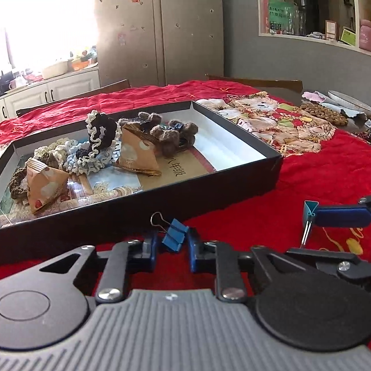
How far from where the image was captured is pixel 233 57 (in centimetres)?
135.4

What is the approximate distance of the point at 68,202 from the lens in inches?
7.54

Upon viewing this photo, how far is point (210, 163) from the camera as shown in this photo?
243mm

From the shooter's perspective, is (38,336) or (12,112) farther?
(12,112)

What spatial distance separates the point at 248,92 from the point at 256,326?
23.24 inches

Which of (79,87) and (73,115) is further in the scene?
(79,87)

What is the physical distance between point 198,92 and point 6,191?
19.51 inches

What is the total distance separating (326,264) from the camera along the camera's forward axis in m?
0.100

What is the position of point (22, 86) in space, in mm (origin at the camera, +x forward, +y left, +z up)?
(1252, 1360, 836)

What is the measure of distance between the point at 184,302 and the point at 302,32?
1397mm

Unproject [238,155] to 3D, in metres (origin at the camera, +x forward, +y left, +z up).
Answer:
(0.256, -0.065, 0.036)

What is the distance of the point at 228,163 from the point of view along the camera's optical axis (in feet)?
0.798

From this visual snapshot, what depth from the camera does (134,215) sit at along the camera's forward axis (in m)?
0.153

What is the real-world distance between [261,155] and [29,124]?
0.522 meters

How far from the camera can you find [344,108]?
530mm

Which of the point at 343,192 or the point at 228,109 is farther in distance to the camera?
the point at 228,109

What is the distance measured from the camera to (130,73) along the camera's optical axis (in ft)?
4.057

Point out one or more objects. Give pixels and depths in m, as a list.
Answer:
- small blue metal binder clip (174, 238): 0.131 m
- shallow black cardboard box (128, 206): 0.147 m
